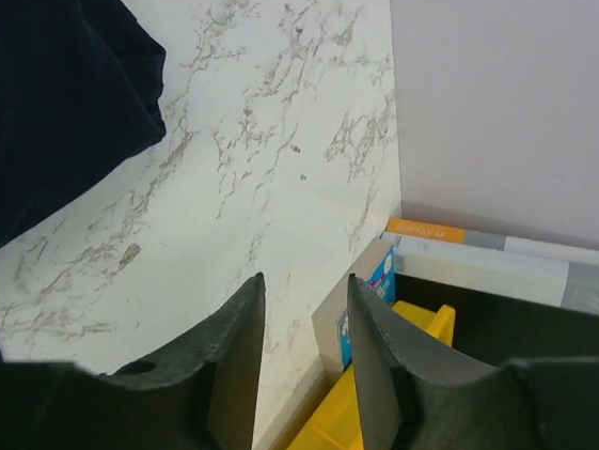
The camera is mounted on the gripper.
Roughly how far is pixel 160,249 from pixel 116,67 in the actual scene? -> About 10.9 cm apart.
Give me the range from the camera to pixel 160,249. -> The camera is 23.3 cm from pixel 160,249.
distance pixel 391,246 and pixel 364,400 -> Looks like 35.8 cm.
